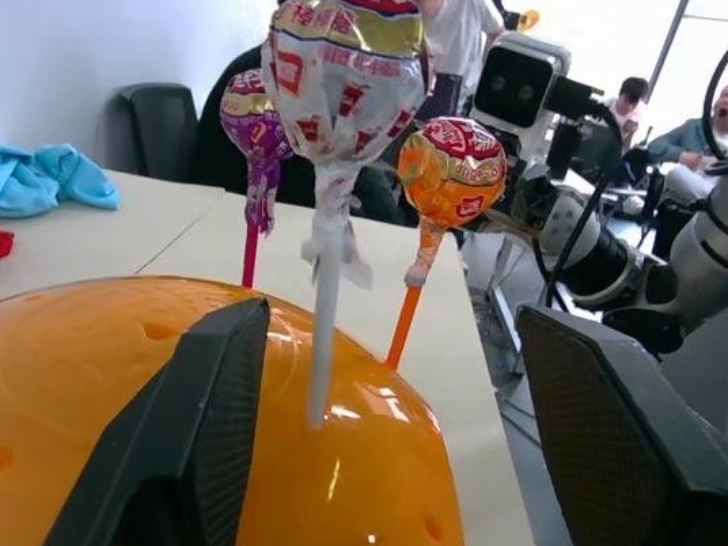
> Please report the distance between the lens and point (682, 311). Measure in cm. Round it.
42 centimeters
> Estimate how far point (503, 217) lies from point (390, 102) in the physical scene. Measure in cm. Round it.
31 centimeters
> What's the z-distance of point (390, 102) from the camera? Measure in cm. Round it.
13 centimeters
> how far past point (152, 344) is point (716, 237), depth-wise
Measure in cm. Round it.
27 centimeters
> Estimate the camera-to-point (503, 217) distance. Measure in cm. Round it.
42 centimeters
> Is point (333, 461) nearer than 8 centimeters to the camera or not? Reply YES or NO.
NO
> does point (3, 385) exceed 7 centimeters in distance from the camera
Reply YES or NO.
YES
